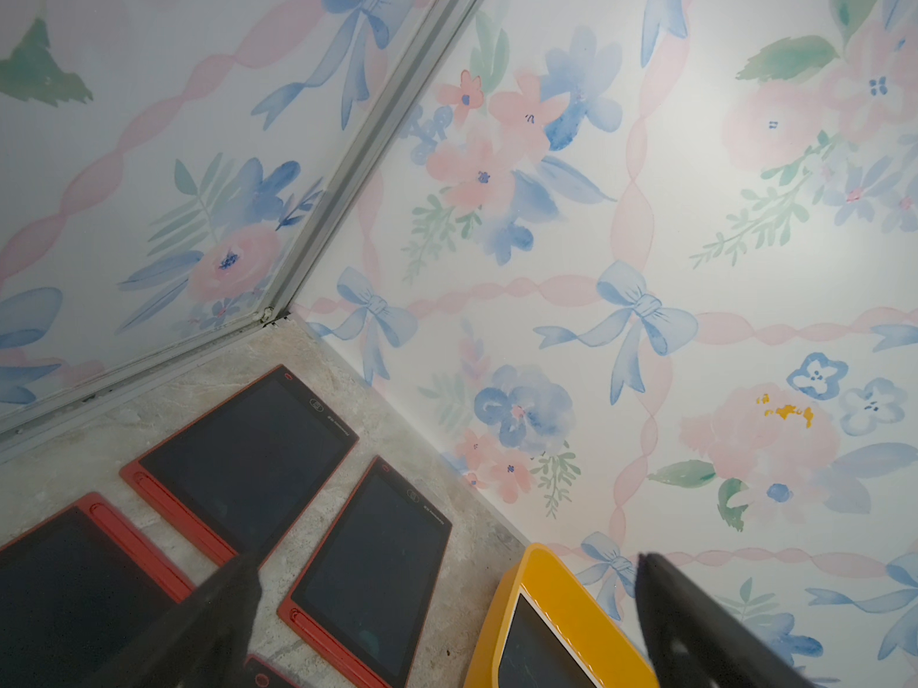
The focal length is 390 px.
Give the two-axis move, ignoring depth, that centers the gripper on the writing tablet at [37, 615]. Measure in centimetres. Answer in a sentence.
Answer:
Centering the claw on the writing tablet at [37, 615] means moving it 26.8 centimetres to the left and 17.2 centimetres down.
The writing tablet at [37, 615] — depth in centimetres? Answer in a sentence.
Answer:
The writing tablet at [37, 615] is at a depth of 25.5 centimetres.
